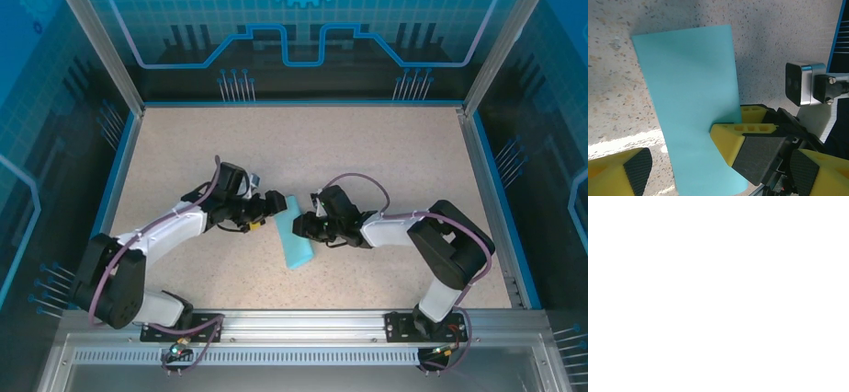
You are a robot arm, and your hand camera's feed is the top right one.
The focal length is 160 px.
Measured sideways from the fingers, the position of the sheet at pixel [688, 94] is 3.1cm to the left.
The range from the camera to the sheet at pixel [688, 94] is 14.9cm.
